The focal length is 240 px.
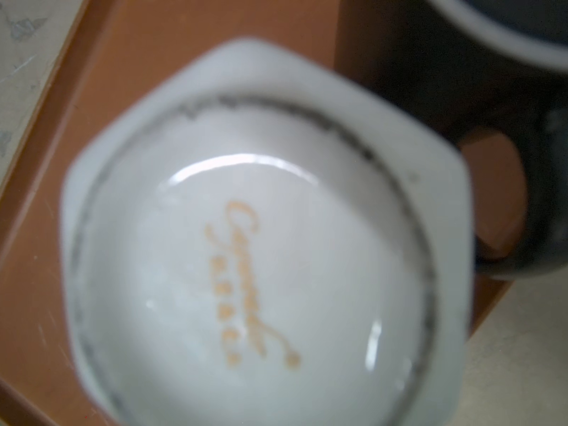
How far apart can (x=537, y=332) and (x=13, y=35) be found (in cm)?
36.4

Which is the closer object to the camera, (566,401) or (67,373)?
(566,401)

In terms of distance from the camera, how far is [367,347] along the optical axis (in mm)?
68

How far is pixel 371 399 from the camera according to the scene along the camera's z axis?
2.55 inches

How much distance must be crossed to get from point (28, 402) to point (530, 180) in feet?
1.00

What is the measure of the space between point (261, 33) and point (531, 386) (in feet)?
0.80

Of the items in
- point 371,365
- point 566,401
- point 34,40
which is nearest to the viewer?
point 371,365

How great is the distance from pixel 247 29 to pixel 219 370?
0.508ft

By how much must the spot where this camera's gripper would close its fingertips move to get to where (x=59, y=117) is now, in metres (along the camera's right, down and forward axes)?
(-0.145, -0.106, 0.063)

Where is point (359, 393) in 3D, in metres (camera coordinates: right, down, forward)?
(0.021, 0.047, 0.066)

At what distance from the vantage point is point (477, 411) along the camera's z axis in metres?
0.14

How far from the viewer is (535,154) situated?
4.8 centimetres

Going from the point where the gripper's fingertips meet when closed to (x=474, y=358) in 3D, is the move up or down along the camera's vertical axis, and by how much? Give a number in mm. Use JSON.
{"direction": "down", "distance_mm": 30}

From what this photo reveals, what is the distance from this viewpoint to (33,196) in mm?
168

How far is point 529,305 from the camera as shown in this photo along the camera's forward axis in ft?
0.42

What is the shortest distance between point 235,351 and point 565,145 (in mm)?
90

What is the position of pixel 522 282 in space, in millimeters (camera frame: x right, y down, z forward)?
(133, 36, 127)

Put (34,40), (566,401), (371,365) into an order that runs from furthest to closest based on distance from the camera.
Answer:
(34,40) → (566,401) → (371,365)

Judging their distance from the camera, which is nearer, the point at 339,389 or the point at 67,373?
the point at 339,389

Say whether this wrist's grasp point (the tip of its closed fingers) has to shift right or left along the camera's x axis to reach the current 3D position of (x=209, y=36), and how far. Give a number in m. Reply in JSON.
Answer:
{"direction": "left", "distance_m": 0.047}

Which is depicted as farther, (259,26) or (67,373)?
(67,373)

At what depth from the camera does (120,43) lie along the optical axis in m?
0.15

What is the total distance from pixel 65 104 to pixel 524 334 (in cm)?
30.1

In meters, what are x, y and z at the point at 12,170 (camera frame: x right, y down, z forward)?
(-0.167, -0.025, 0.157)

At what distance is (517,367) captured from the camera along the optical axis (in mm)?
131

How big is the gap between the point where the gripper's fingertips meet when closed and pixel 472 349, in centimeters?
11.5

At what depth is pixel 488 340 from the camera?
0.433 ft
